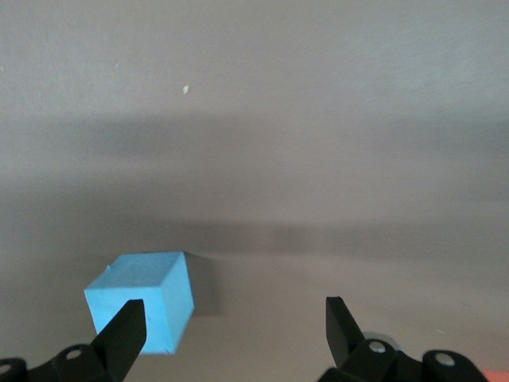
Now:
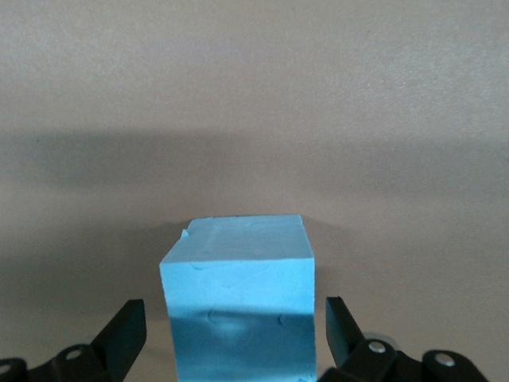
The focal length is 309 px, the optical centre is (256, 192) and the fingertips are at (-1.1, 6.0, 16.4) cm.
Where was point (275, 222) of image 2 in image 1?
[163, 258]
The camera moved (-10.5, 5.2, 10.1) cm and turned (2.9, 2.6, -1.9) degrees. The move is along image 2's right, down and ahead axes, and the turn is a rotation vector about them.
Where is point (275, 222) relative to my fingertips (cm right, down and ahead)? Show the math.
Match in image 1: (163, 258)
Lens distortion: small
With the camera's turn undone = (163, 258) rotated by (-2.9, -2.6, 1.9) degrees = (144, 272)
Parallax in x = 144 - 275 = -131 px
Pixels from centre = 144 - 256 = -112 px
Depth = (focal length · move right - pixels from centre · move ahead) / parallax = (309 · (-10.5) - (-112) · 10.1) / (-131) = (-3244.5 - (-1131.2)) / (-131) = -2113.3 / (-131) = 16.1 cm
Right of the camera = (x - centre x) · depth / focal length = (275 - 256) · 16.1 / 309 = 1.0 cm
Down from the camera = (y - centre y) · depth / focal length = (222 - 192) · 16.1 / 309 = 1.6 cm
From the fingertips = (right, down, depth) - fingertips = (1.0, 1.6, 16.1) - (-1.1, 6.0, 16.4) = (2.1, -4.4, -0.3) cm
If I closed now, would that point be between the fingertips? no
